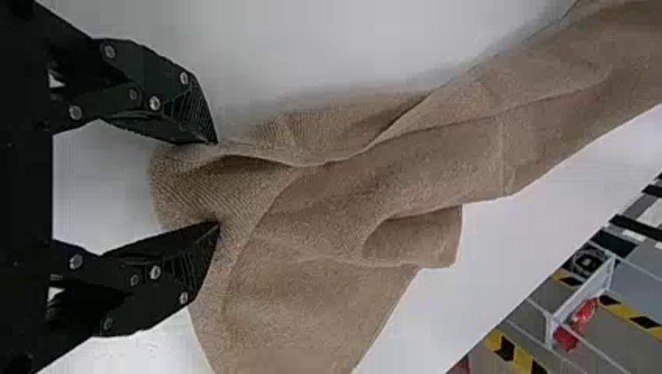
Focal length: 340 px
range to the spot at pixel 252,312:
10.1 inches
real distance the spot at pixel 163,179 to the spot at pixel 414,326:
12.9 inches
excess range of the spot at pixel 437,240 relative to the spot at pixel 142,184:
4.1 inches
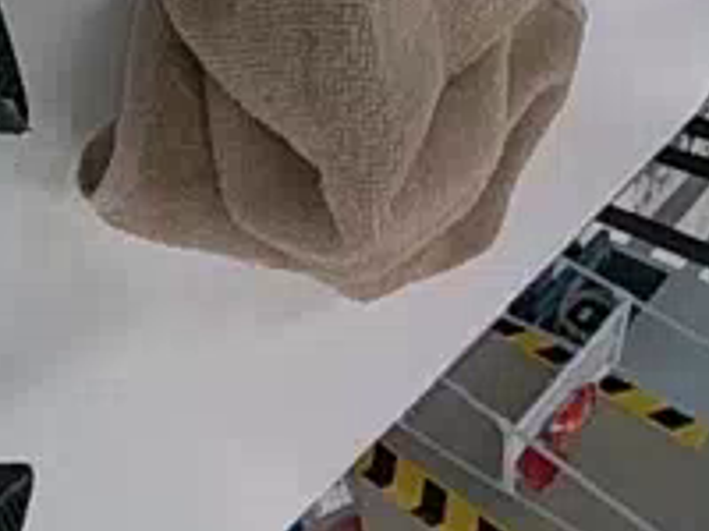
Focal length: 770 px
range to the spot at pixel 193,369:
12.8 inches
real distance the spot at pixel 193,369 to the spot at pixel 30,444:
2.9 inches
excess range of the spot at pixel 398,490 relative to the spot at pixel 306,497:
69.2 inches
